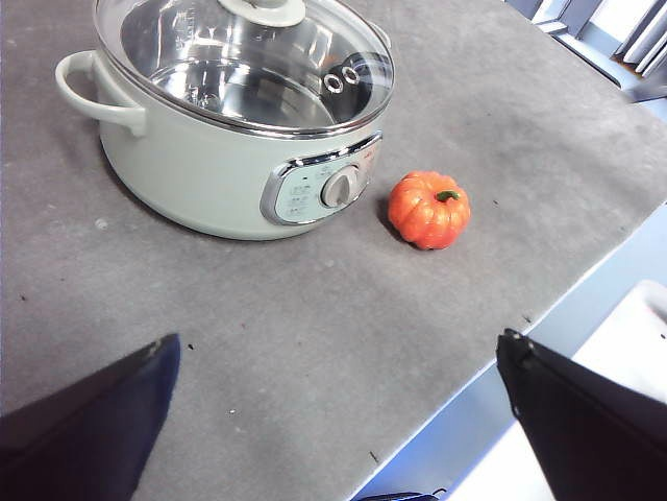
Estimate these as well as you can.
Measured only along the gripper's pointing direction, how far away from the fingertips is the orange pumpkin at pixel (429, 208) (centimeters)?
Roughly 33.2 centimeters
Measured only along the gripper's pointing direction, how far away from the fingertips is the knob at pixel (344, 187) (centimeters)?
Roughly 26.7 centimeters
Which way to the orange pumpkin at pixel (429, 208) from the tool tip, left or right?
Right
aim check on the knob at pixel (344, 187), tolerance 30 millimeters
Yes
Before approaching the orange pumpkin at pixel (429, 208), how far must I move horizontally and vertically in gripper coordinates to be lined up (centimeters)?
Right: 8.7 centimeters and down: 5.1 centimeters
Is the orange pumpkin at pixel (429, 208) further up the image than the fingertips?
Yes
